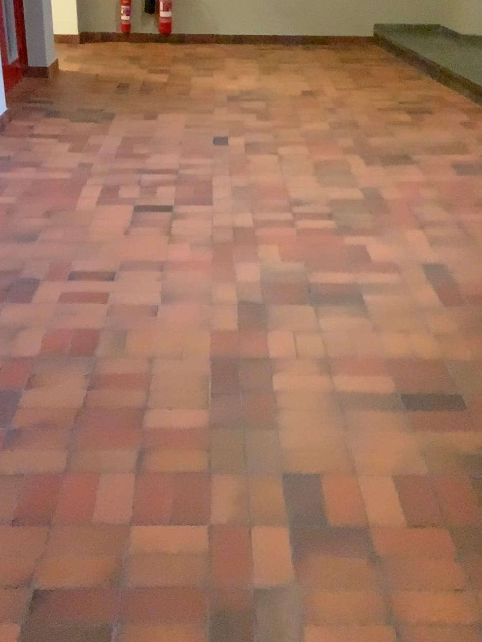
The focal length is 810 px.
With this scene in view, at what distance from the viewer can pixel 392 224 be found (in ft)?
13.0

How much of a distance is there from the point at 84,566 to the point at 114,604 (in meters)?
0.14

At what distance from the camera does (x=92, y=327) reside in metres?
2.98

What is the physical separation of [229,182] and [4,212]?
1.23 metres

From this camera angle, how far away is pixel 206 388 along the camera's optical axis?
2.64 meters

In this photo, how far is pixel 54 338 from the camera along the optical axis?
290cm

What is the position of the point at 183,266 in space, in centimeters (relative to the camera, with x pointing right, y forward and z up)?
(-25, 346, 24)

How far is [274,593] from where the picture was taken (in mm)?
1887

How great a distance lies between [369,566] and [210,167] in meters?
3.11

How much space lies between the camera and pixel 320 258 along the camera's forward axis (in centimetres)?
357

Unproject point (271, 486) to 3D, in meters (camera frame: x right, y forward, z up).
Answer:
(0.08, 2.22, -0.45)

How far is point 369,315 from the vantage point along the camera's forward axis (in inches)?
122

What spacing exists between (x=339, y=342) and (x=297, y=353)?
0.18 metres

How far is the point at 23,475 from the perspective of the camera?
7.31 feet

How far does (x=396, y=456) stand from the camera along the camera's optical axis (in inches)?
92.4

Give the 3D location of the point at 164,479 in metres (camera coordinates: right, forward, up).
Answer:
(-0.21, 2.24, -0.43)
